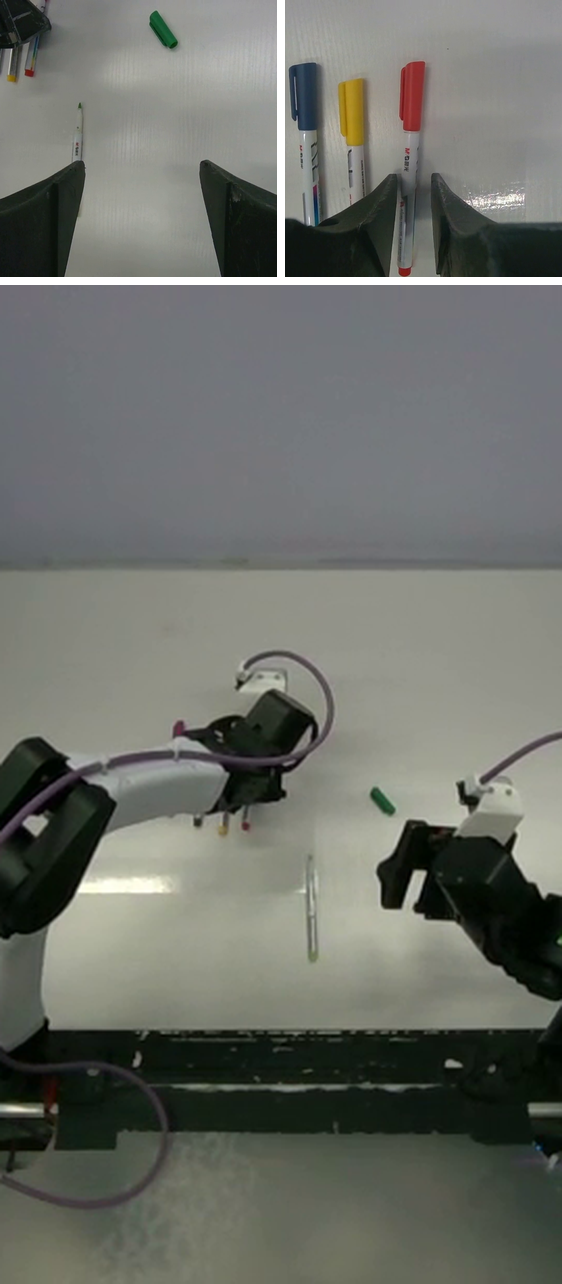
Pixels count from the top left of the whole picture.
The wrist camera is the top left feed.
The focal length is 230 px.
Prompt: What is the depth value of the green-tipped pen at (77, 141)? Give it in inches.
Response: 10.3 inches.

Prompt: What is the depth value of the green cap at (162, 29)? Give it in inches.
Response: 9.1 inches.

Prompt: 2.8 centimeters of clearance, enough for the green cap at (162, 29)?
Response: Yes.

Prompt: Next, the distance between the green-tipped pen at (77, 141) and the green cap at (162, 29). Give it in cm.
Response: 15.3 centimeters.

